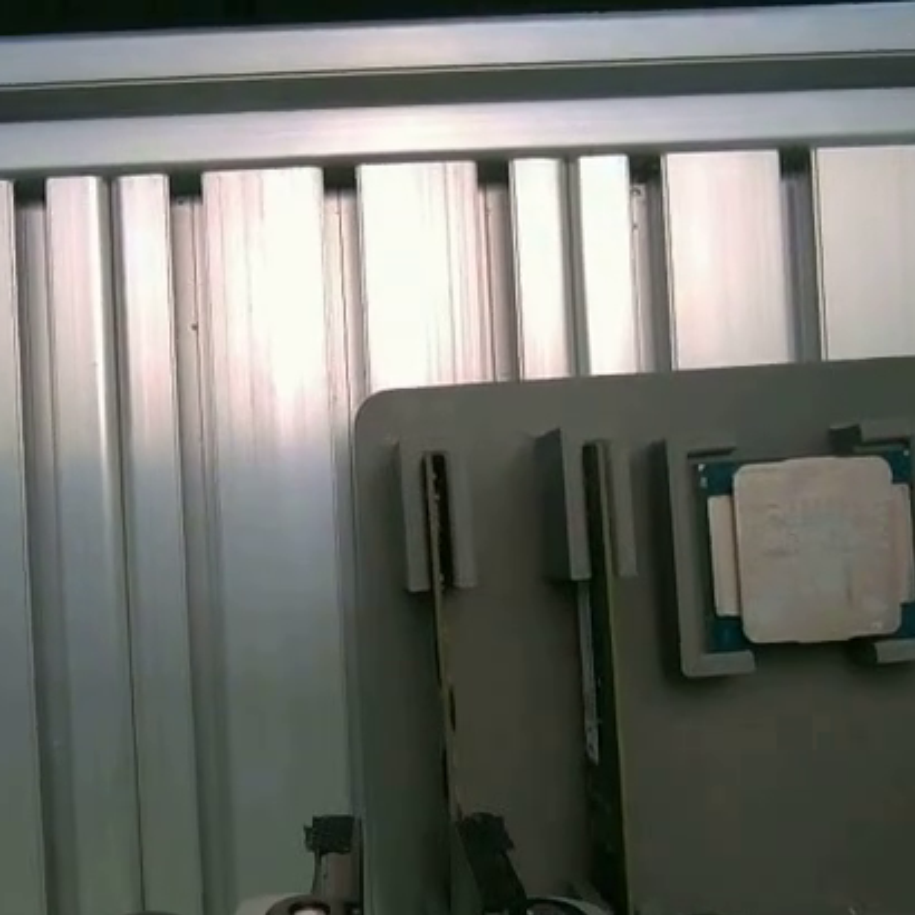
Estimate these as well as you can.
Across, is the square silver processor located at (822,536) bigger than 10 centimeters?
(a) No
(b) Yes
a
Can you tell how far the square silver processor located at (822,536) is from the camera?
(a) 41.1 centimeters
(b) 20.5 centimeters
b
